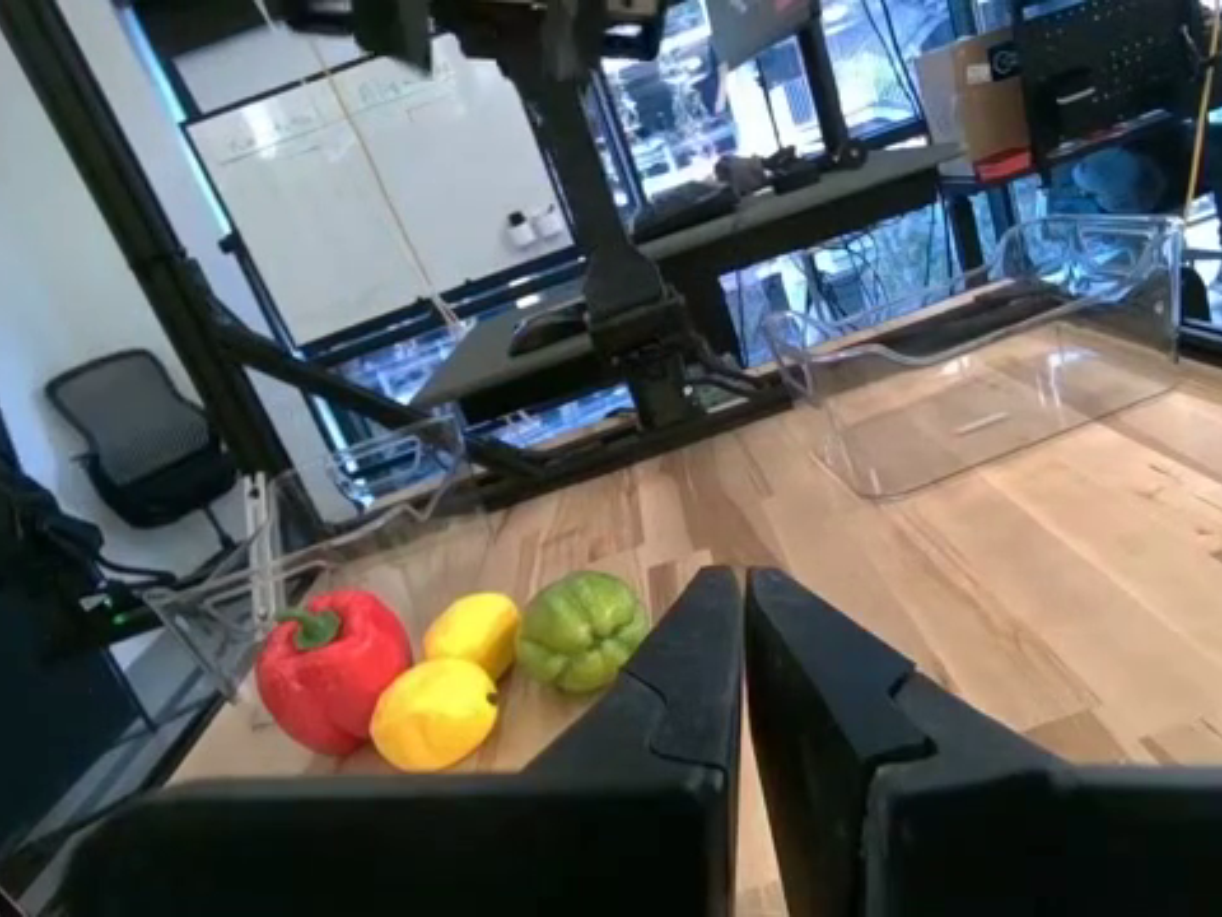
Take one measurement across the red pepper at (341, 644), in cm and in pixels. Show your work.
Physical size: about 8.4 cm
Edges: (291, 735), (371, 593)
Apparent size = sqrt((371 - 291)^2 + (735 - 593)^2) = 163 px
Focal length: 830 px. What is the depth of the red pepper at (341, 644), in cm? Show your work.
Distance = focal length * physical size / apparent size = 830 * 8.4 / 163 = 42.8 cm
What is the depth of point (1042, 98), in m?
2.084
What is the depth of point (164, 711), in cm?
274.8
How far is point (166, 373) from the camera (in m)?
3.582
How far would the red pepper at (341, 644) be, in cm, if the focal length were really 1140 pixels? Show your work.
Distance = focal length * physical size / apparent size = 1140 * 8.4 / 163 = 58.7 cm
